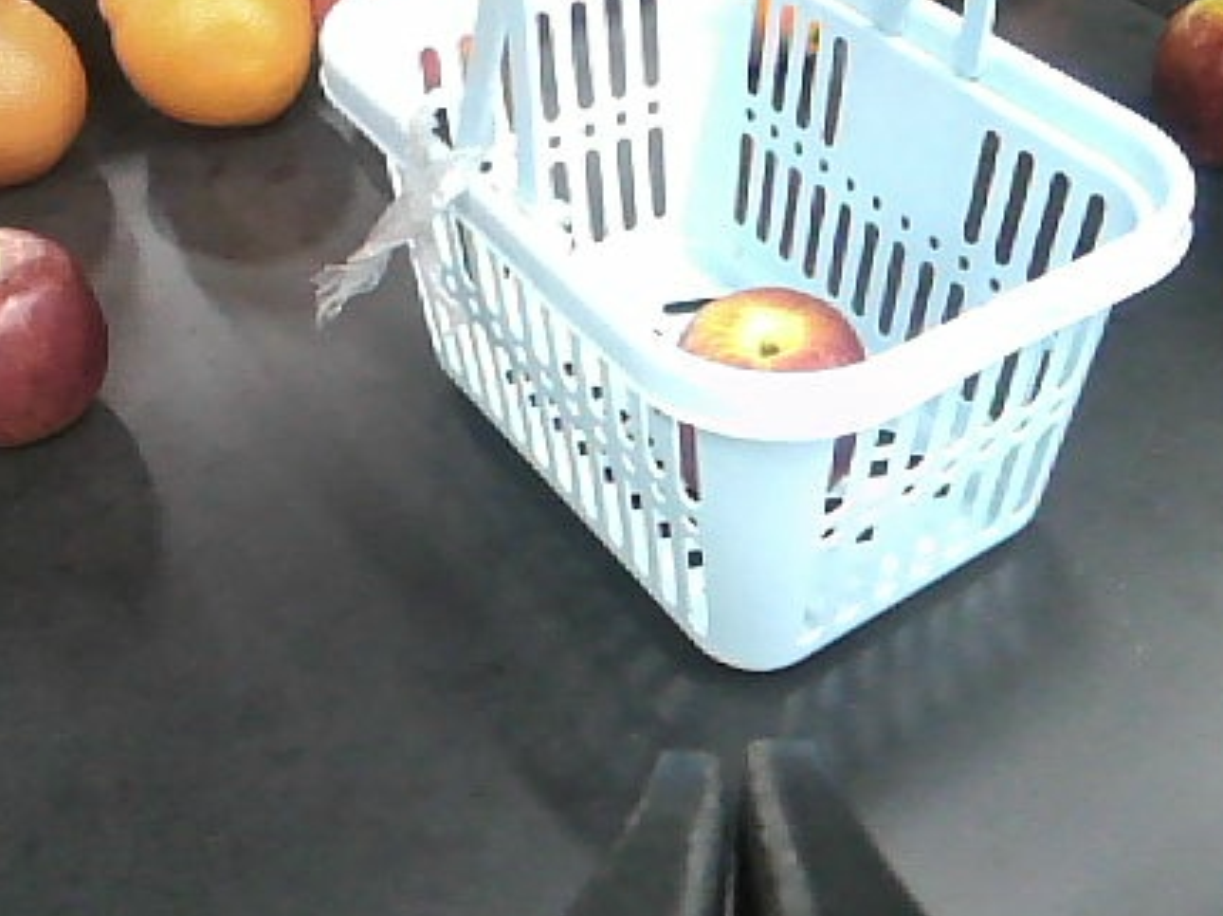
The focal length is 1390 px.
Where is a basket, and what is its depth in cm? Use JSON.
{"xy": [712, 109], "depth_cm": 59.1}
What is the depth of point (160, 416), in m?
0.560
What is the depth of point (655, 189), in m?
0.628
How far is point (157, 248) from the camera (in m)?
0.640
